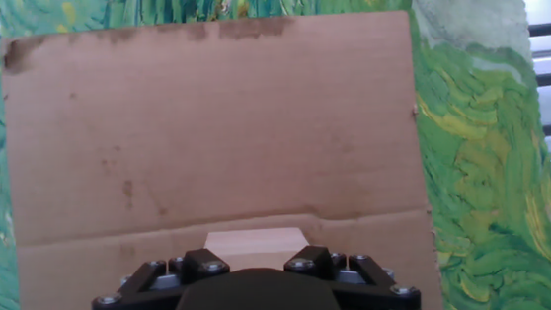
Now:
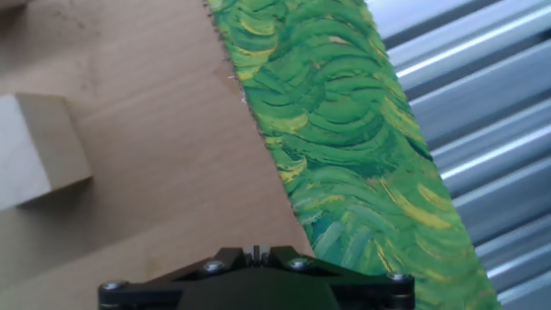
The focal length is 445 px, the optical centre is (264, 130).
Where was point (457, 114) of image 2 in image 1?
out of view
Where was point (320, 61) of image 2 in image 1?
out of view
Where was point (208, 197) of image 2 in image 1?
out of view
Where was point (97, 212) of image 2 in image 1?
out of view
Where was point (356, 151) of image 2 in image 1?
out of view
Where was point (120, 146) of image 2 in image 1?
out of view
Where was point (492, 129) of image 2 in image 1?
out of view
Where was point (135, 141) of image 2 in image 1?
out of view
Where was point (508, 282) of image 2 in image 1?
out of view
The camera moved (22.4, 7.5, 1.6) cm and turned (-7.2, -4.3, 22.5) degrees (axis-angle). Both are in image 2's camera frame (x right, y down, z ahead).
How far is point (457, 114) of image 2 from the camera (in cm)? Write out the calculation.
In image 1: out of view, so can't triangulate
Depth by eye: about 31.8 cm
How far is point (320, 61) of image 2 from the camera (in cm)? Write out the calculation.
In image 1: out of view, so can't triangulate
Depth by eye: about 31.3 cm
